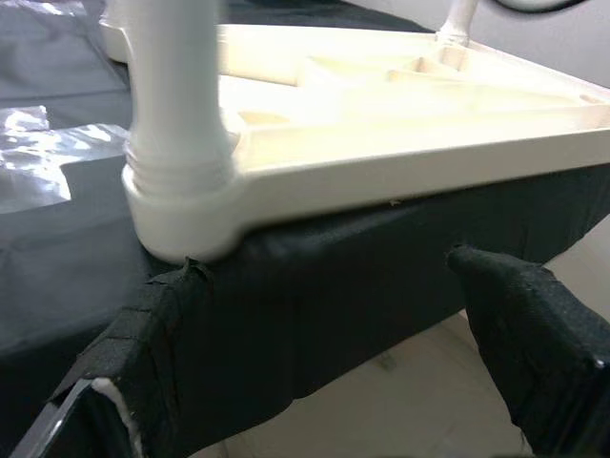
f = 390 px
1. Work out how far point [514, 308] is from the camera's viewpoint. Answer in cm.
Approximately 7.7 cm.
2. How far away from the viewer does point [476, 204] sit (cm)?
I'd say 23.4 cm.
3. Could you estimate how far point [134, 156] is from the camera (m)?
Looks like 0.152 m.
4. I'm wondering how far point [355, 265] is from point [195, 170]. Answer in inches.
Just about 3.9 in.
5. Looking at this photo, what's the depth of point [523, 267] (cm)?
The camera is 7.9 cm from point [523, 267].
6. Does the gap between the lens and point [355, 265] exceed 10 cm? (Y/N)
Y
